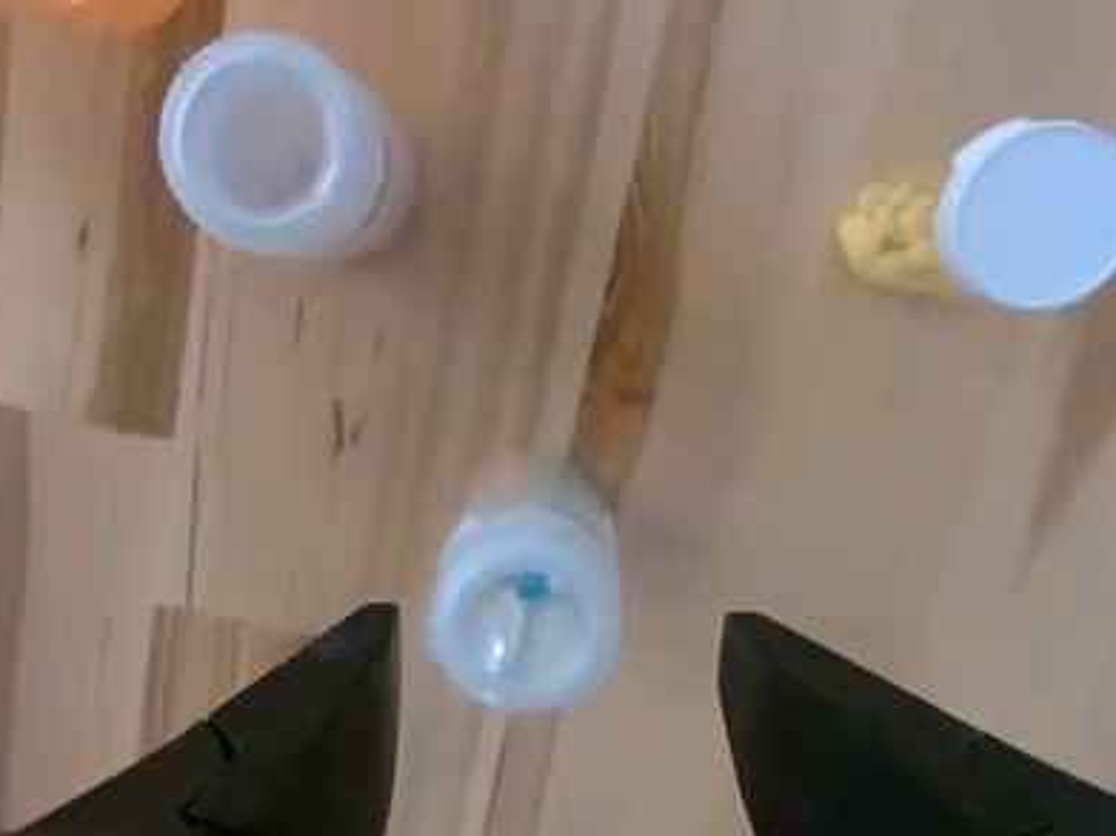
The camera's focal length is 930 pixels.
Teleop here, how wide is the white pill bottle at (523, 623) so I can set the jaws? No need to be exact. Write numbers in words.
=> Thirty-one millimetres.
